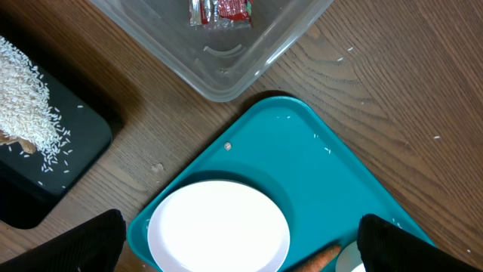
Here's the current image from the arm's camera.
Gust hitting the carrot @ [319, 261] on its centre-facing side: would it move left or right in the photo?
right
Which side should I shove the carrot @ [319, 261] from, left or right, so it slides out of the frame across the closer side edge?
left
